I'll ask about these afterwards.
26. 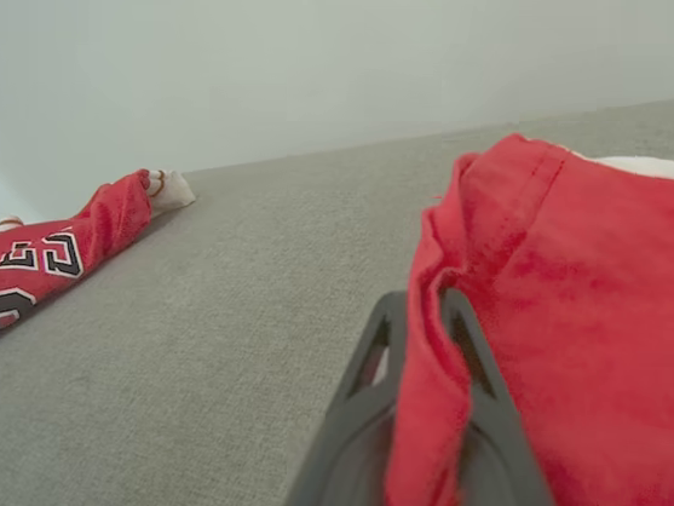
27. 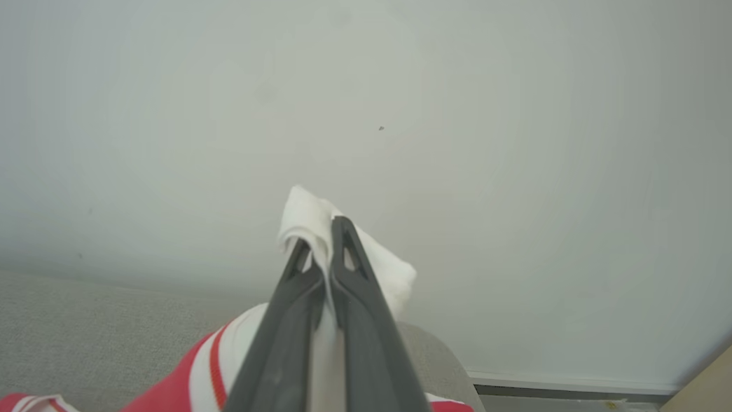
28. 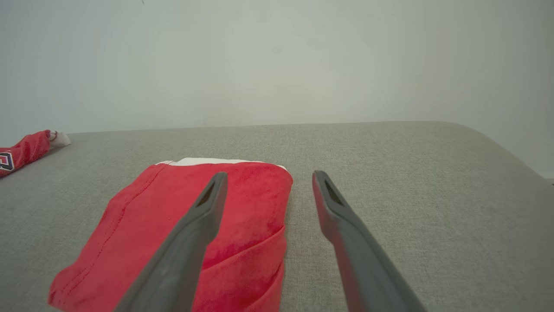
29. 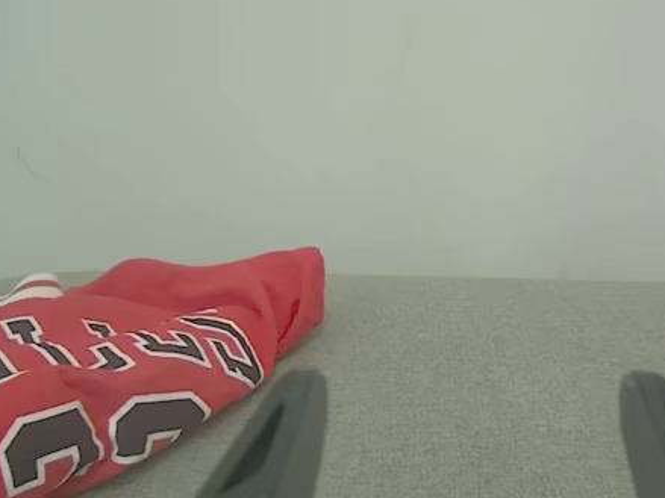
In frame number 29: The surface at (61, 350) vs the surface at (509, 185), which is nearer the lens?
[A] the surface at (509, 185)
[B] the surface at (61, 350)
[B] the surface at (61, 350)
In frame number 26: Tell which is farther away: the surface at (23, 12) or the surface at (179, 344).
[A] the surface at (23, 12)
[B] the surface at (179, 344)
[A] the surface at (23, 12)
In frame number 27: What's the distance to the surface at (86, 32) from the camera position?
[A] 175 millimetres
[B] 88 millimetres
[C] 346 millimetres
[C] 346 millimetres
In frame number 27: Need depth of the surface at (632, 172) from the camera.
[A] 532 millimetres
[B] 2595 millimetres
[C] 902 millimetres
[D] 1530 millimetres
[A] 532 millimetres
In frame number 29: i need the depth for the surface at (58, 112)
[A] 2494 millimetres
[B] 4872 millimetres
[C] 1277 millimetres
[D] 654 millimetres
[D] 654 millimetres
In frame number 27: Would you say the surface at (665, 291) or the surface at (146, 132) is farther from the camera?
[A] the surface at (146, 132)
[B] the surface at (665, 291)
[B] the surface at (665, 291)
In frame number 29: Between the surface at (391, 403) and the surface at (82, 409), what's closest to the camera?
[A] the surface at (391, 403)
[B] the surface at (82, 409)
[B] the surface at (82, 409)
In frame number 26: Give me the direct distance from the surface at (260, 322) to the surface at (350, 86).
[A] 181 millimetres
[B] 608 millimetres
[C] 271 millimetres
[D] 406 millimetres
[D] 406 millimetres
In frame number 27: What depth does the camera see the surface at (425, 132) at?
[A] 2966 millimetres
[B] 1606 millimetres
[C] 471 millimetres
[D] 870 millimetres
[C] 471 millimetres
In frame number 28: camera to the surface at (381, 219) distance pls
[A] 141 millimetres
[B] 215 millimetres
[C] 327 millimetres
[B] 215 millimetres
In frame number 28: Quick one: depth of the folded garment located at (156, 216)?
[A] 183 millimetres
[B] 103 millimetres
[A] 183 millimetres
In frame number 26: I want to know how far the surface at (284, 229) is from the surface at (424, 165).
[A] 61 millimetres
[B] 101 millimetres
[B] 101 millimetres
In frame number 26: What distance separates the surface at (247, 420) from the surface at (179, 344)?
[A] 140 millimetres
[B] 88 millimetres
[B] 88 millimetres
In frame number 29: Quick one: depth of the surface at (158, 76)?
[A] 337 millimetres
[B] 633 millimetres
[B] 633 millimetres
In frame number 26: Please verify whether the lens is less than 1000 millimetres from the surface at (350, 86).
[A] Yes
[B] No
[A] Yes
